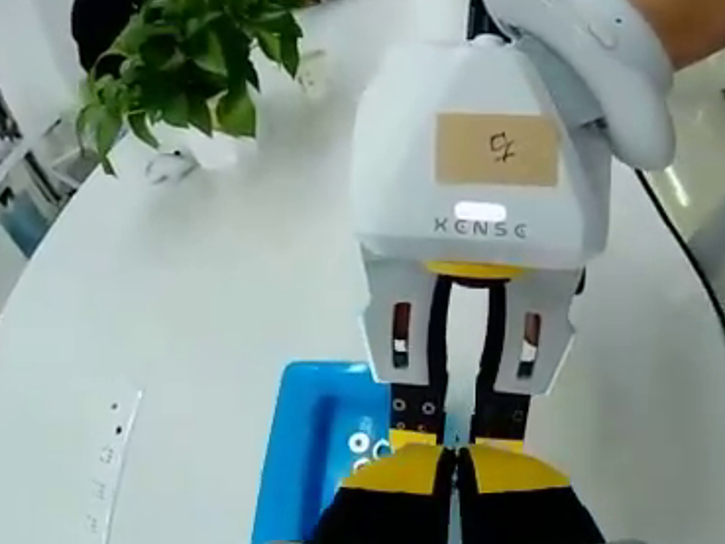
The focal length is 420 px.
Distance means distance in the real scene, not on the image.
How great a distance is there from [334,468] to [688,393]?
0.920 feet

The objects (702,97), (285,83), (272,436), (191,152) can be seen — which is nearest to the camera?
(272,436)

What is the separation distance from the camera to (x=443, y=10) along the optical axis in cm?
99.2

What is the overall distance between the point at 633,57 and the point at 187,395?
0.428m

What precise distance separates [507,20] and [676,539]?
312mm

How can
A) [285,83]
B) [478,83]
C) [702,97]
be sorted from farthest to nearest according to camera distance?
[702,97] > [285,83] > [478,83]

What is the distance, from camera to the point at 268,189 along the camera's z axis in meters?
0.571

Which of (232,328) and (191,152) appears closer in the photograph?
(232,328)

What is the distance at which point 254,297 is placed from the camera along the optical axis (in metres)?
0.439

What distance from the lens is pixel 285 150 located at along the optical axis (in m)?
0.633

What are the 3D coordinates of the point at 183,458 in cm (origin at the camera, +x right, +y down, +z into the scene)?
(-17.5, 17.0, 33.6)

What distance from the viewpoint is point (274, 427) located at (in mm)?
273

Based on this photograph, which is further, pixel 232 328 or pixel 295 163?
pixel 295 163

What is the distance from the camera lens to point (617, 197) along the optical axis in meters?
0.383

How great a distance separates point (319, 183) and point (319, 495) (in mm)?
386

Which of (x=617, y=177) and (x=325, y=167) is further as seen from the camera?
(x=325, y=167)

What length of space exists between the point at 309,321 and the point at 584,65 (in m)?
0.353

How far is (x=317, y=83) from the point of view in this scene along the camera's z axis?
709 millimetres

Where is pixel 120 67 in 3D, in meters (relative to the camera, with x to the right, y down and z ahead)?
(-0.398, -0.304, 0.514)

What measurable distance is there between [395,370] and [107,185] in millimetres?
919

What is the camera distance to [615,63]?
0.066m

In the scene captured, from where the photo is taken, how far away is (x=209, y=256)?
512 millimetres

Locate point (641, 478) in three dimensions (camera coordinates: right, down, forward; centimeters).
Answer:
(18.4, 14.9, 21.4)
